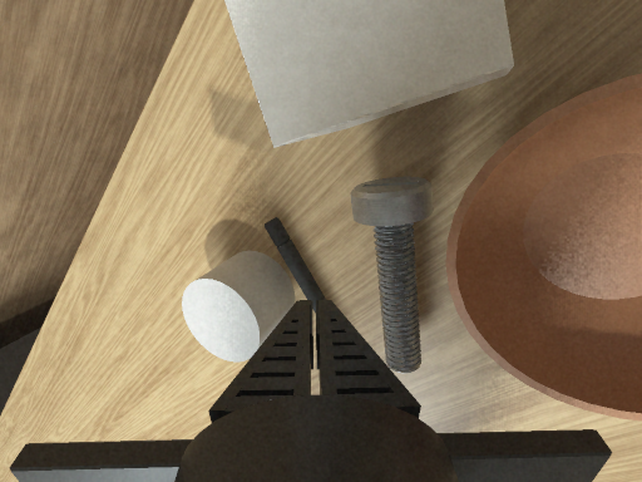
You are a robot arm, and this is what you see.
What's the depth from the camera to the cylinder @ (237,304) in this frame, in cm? 16.5 centimetres
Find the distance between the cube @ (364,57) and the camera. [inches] 3.2 inches
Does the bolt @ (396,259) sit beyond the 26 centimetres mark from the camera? no
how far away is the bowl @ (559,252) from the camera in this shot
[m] 0.130 metres
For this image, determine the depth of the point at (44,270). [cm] 97.5 centimetres
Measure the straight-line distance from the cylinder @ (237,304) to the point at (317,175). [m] 0.070 metres
